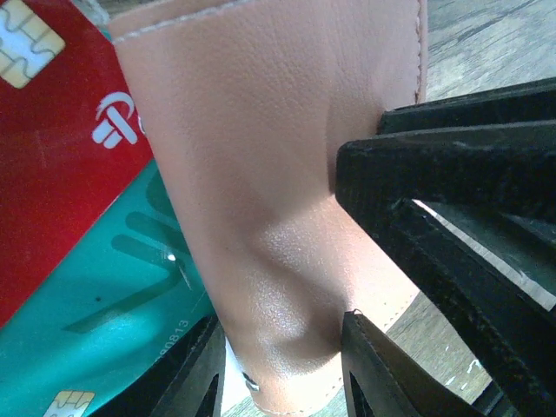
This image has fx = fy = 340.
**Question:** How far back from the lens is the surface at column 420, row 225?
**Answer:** 67 mm

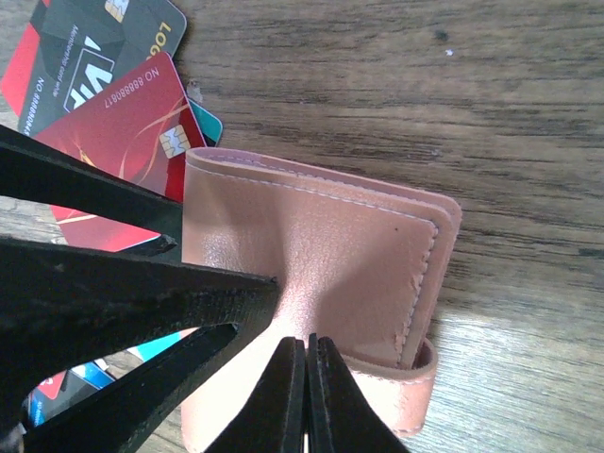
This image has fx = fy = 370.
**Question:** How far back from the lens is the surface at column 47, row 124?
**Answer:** 146 mm

